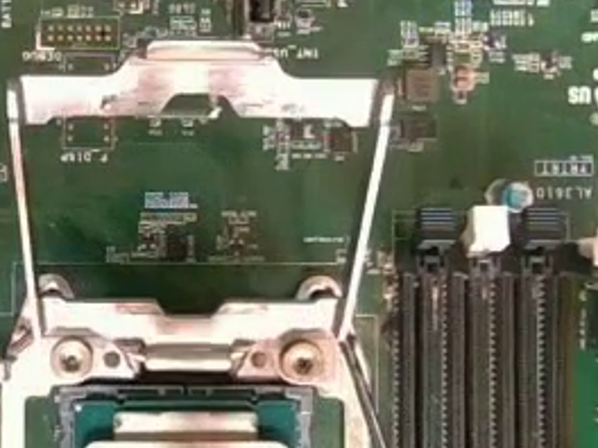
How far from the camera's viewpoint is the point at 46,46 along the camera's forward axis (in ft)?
0.595

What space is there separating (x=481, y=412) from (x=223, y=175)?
0.072 m

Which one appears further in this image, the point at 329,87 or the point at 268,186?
the point at 268,186

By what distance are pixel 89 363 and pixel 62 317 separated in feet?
0.035

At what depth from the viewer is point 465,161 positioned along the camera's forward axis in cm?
19.6

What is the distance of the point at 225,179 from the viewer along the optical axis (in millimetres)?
188

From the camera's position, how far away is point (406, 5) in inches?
7.64

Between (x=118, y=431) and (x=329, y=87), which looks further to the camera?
(x=118, y=431)

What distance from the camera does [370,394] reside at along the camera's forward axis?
19.1 cm

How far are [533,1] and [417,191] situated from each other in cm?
4.8

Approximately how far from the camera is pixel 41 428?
180 mm

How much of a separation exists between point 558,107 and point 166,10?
85 mm

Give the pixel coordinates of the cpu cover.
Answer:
(195, 98)

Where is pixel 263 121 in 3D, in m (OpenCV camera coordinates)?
(-0.008, -0.022, 0.189)

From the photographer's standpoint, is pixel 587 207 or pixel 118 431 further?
pixel 587 207

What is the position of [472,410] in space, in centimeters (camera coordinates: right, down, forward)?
(3.4, 3.8, 19.3)

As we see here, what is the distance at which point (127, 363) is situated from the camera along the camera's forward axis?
7.08 inches

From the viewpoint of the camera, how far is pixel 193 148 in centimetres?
18.7
